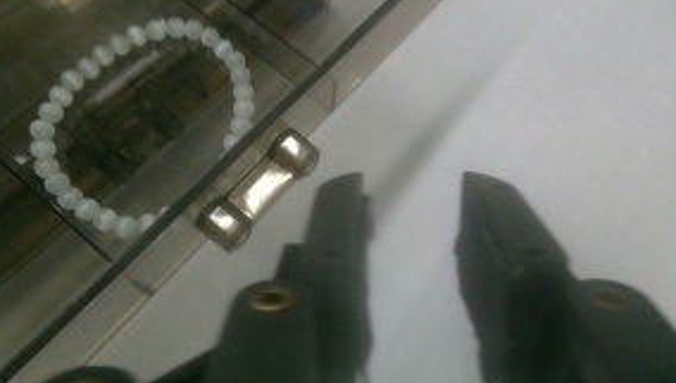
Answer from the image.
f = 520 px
**Question:** Which has more distance from the camera: the small clasp at pixel (258, 189) or the spot at pixel (512, 77)? Tell me briefly.
**Answer:** That would be the spot at pixel (512, 77).

**Question:** Give an estimate of the distance between the small clasp at pixel (258, 189) and the spot at pixel (586, 350). Tell me briefly.
**Answer:** roughly 0.086 meters

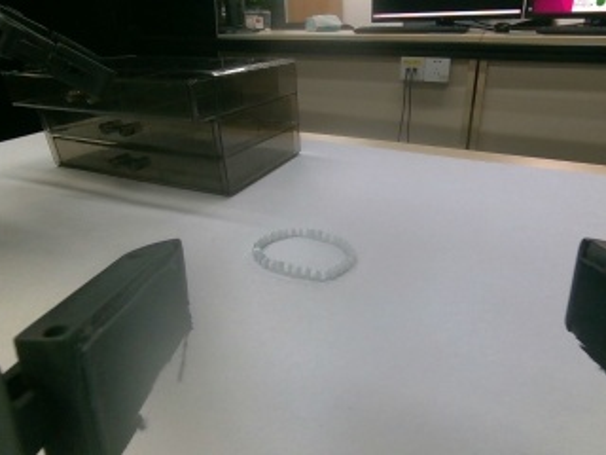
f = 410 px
**Question:** Which has more distance from the camera: the spot at pixel (180, 319) or the spot at pixel (146, 145)? Tell me briefly.
**Answer:** That would be the spot at pixel (146, 145).

**Question:** Give an estimate of the distance between the box at pixel (177, 114) and the spot at pixel (375, 105). Tell me briefly.
**Answer:** roughly 1.284 meters

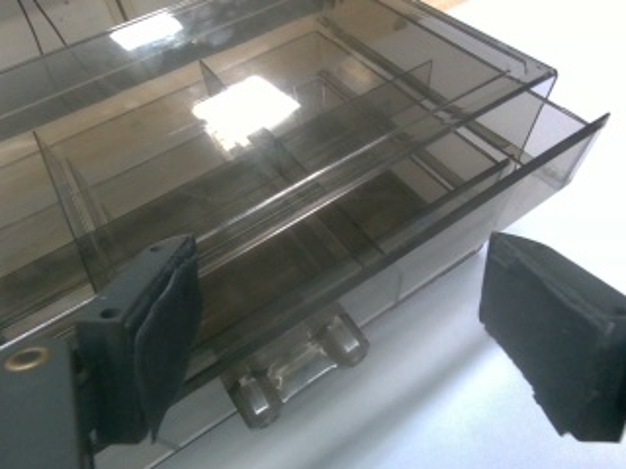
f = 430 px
**Question:** Which has more distance from the camera: the spot at pixel (419, 376) or the spot at pixel (523, 309)? Tell me briefly.
**Answer:** That would be the spot at pixel (419, 376).

**Question:** Give an estimate of the distance between the spot at pixel (396, 286) and the spot at pixel (419, 376). Tell me briefly.
**Answer:** roughly 0.080 meters

